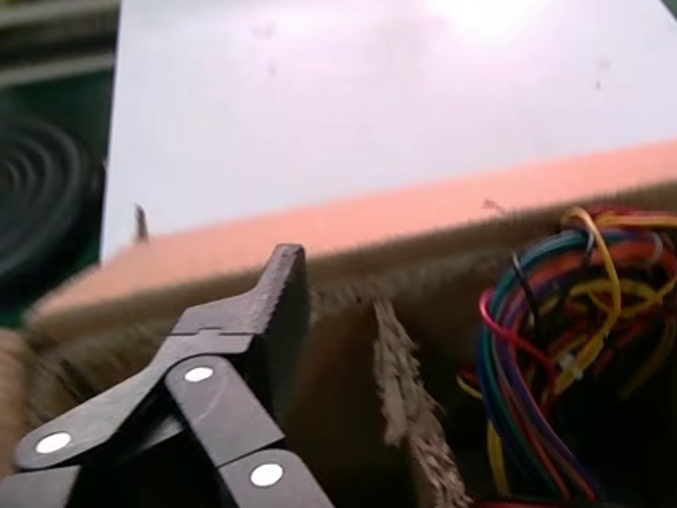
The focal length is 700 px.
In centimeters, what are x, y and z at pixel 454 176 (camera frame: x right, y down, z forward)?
(10.2, -6.8, 60.3)

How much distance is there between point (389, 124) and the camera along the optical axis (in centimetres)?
65.4

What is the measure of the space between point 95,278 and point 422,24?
59.1 centimetres

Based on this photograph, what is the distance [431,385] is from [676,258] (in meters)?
0.092

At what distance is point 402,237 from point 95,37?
1.236 metres

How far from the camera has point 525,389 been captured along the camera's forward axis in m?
0.176

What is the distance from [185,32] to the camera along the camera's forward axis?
2.552 feet

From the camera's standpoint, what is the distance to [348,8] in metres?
0.779

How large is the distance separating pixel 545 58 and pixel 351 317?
55.9 centimetres

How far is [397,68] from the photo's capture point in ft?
2.307

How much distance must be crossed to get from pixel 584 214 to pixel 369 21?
61.6 centimetres

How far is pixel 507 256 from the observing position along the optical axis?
21.3 centimetres

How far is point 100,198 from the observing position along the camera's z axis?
916mm

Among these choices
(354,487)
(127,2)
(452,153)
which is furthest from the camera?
(127,2)

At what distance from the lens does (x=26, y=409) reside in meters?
0.194

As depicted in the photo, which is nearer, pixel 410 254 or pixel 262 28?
pixel 410 254

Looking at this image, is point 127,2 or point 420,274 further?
point 127,2

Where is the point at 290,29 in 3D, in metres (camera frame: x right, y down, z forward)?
(-0.049, -0.241, 0.763)

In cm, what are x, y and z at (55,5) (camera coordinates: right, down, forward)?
(-47.1, -42.2, 126.1)

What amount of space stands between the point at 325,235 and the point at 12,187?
0.792 m

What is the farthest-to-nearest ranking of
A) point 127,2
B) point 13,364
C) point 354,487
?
point 127,2, point 354,487, point 13,364

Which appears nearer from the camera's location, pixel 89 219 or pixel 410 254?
pixel 410 254

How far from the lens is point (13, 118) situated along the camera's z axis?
982mm
